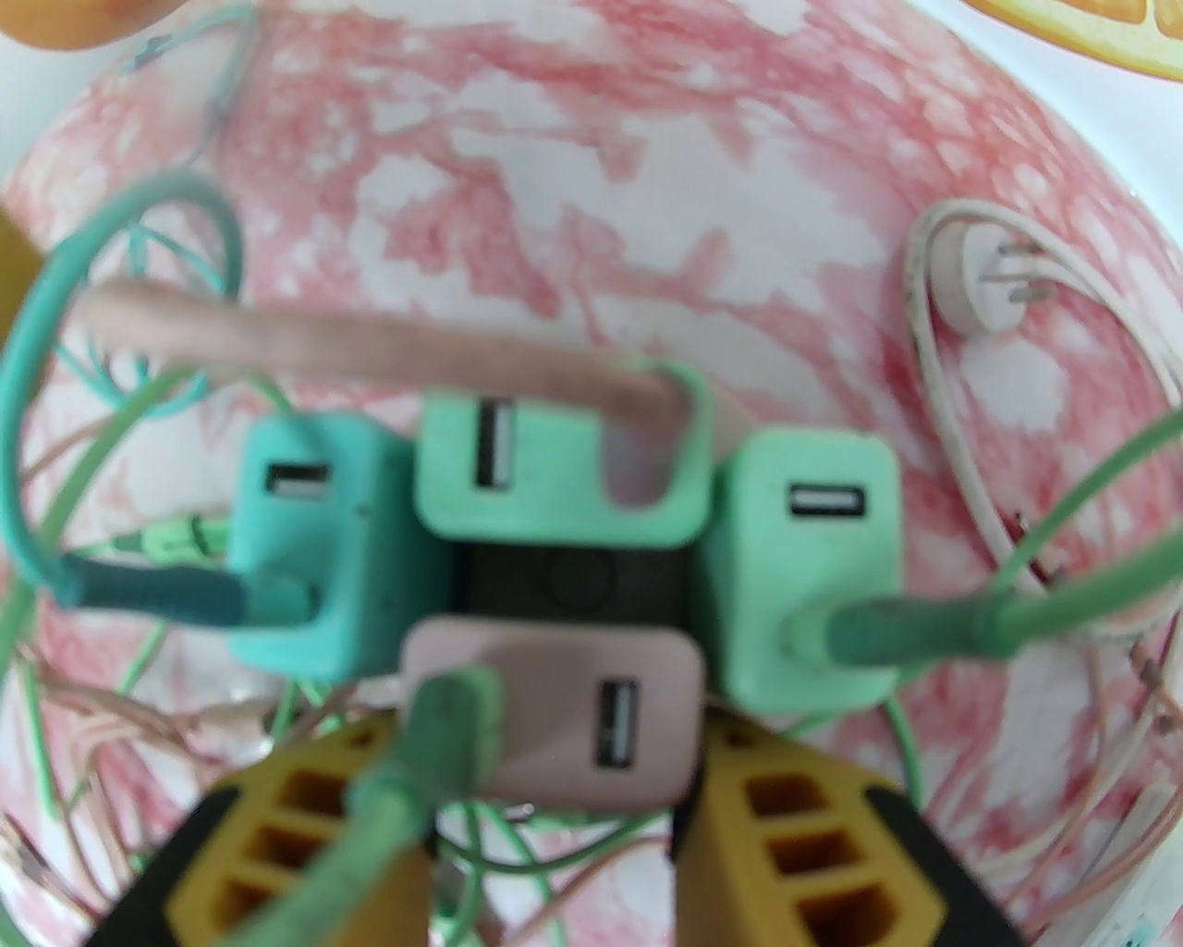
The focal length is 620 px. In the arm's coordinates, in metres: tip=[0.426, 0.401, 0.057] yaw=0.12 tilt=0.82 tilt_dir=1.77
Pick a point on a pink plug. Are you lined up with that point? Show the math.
Pink plug: at (573, 704)
Going straight down, the gripper lands at: (567, 756)
Error right in the image: about 0.002 m
Error up in the image: about 0.011 m
Image right, in the arm's axes = (cos(yaw), sin(yaw)) = (cos(0.12), sin(0.12)) = (0.993, 0.120)
Image up, in the arm's axes = (-sin(yaw), cos(yaw)) = (-0.120, 0.993)
Move = error right * image right + error up * image up = 0.002 * (0.993, 0.120) + 0.011 * (-0.120, 0.993) = (0.001, 0.011) m
New position = tip + move = (0.426, 0.401) + (0.001, 0.011) = (0.427, 0.412) m
Length of the move = sqrt(0.001^2 + 0.011^2) = 0.011 m
Lined up (within 0.02 m)? 0.011 < 0.02, so yes
